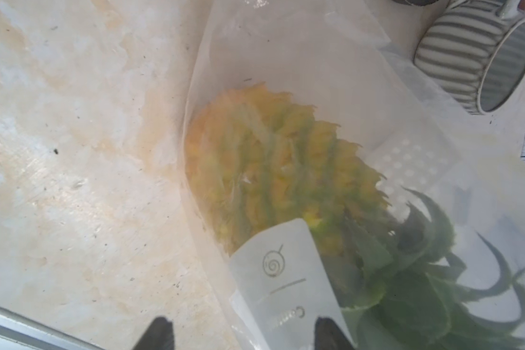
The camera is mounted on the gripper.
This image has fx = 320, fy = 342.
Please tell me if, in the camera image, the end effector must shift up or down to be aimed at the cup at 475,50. Up, toward the cup at 475,50.
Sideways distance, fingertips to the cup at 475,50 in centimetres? Roughly 22.0 cm to the right.
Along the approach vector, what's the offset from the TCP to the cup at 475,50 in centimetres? 23.1 cm forward.
